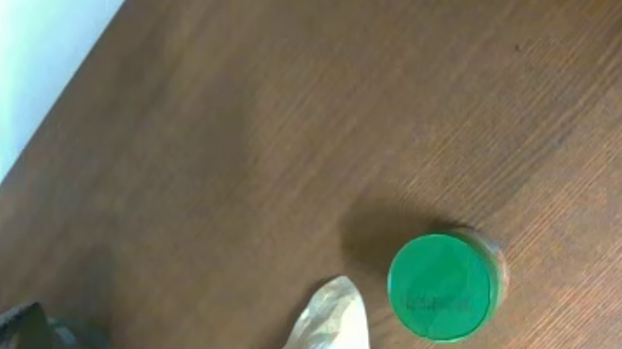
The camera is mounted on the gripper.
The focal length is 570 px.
<question>Does point (52, 238) sit beyond the 91 cm mark from the camera?</question>
<answer>No</answer>
<question>Judging by depth only, is point (132, 238) nearer to the viewer than point (419, 273)?</question>
<answer>No</answer>
<question>In this image, which is closer: point (152, 247) or point (14, 158)?</question>
<answer>point (152, 247)</answer>
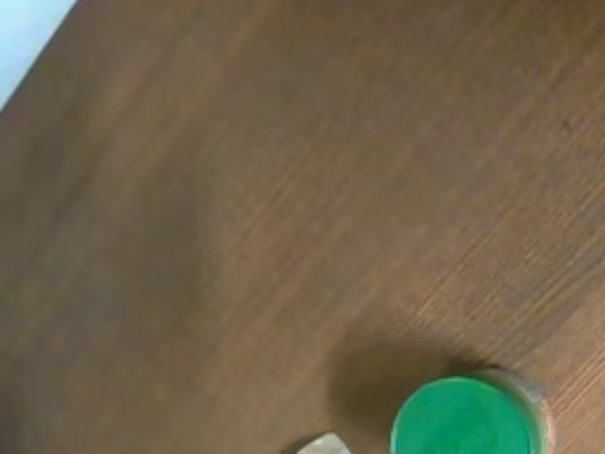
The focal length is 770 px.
<question>Does point (391, 231) sit beyond the 70 cm mark from the camera?</question>
<answer>No</answer>
<question>Judging by depth only, is point (523, 377) nearer to the viewer than point (271, 144)?</question>
<answer>Yes</answer>
<question>In this image, which is closer: point (205, 405) or point (535, 241)?</question>
<answer>point (535, 241)</answer>
